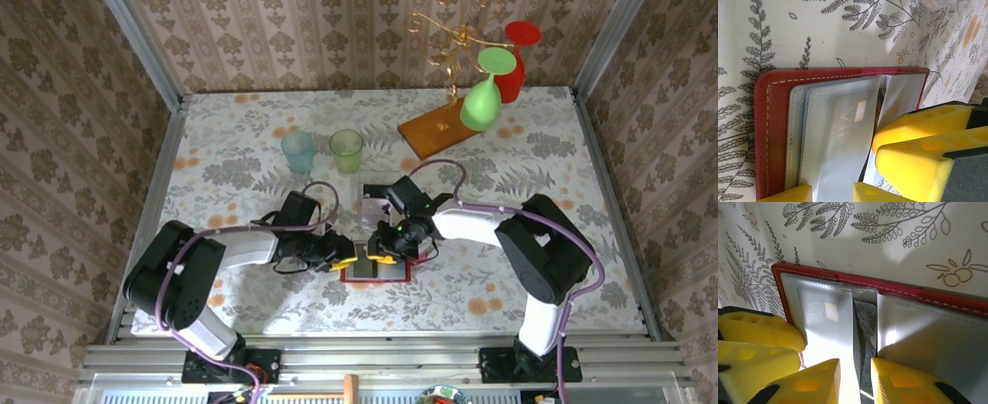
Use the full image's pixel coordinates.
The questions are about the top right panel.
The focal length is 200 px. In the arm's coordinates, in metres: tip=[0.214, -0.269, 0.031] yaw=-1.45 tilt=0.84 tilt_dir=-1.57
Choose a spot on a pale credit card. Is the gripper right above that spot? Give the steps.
Pale credit card: pixel (841, 120)
Where the gripper would land: (816, 181)
Error right in the image ~ 0.019 m
Error up in the image ~ 0.027 m
Image right, in the arm's axes = (cos(yaw), sin(yaw)) = (cos(-1.45), sin(-1.45)) = (0.121, -0.993)
Image up, in the arm's axes = (-sin(yaw), cos(yaw)) = (0.993, 0.121)
Move = error right * image right + error up * image up = 0.019 * (0.121, -0.993) + 0.027 * (0.993, 0.121) = (0.029, -0.016) m
Target = tip + move = (0.214, -0.269) + (0.029, -0.016) = (0.243, -0.285) m
Length of the move = sqrt(0.029**2 + (-0.016)**2) = 0.033 m
Lined up (within 0.02 m)? 0.033 >= 0.02, so no
